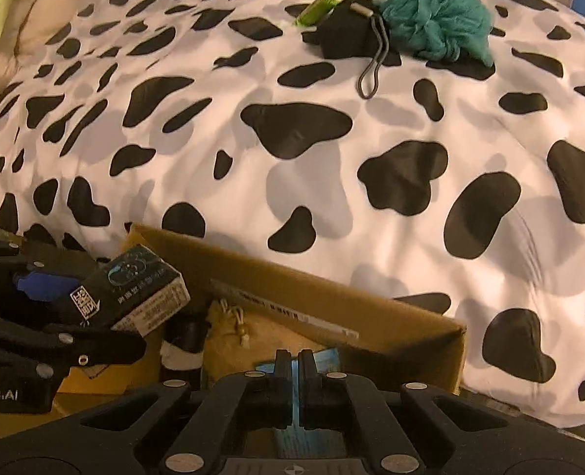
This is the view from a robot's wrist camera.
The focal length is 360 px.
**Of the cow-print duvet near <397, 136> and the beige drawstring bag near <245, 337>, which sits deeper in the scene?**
the beige drawstring bag

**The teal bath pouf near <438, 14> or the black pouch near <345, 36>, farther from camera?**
the black pouch

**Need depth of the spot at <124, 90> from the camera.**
40.3 centimeters

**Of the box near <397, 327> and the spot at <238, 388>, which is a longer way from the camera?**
the box near <397, 327>

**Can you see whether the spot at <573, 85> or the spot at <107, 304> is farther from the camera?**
the spot at <573, 85>

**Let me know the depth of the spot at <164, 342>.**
33.1 centimeters

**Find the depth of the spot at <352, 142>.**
29.6 centimeters

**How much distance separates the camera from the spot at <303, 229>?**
27.9 centimeters

